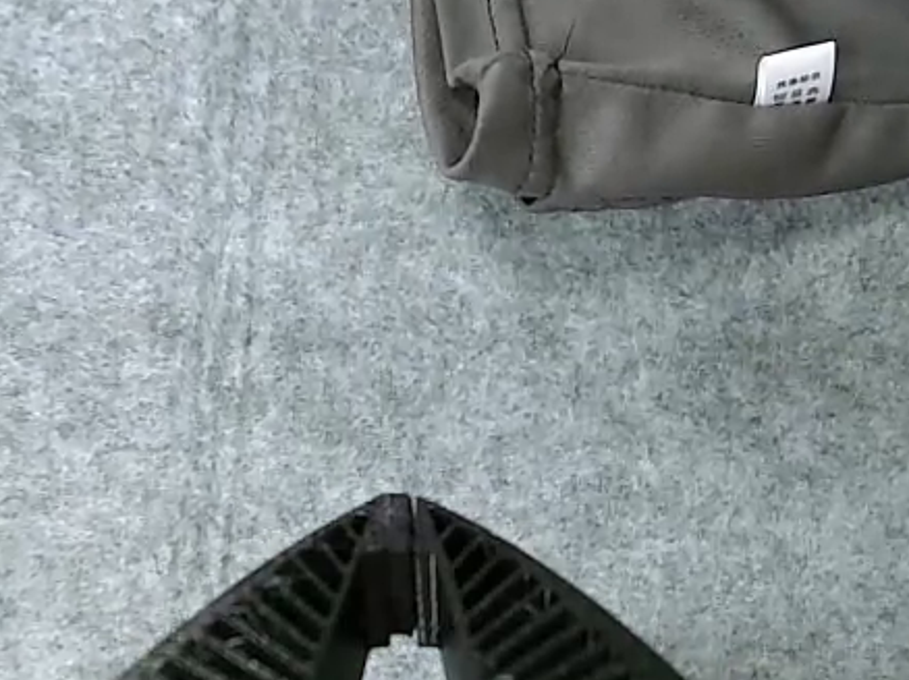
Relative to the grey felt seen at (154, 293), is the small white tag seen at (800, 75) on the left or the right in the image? Right
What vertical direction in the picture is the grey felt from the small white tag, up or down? Down
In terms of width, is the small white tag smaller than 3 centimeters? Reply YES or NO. YES
